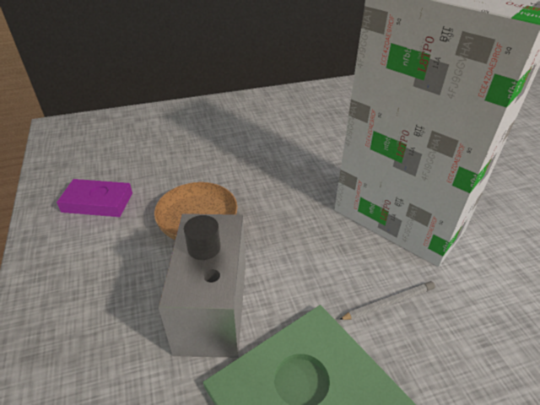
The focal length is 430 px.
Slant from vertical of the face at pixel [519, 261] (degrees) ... 90
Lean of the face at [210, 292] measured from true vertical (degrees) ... 90
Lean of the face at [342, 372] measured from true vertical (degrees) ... 90
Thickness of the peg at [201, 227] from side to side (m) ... 0.027
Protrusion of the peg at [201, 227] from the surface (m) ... 0.024
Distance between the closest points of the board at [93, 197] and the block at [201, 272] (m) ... 0.112
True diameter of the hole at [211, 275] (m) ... 0.013
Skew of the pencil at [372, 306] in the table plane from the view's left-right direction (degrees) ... 22
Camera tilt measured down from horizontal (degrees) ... 42
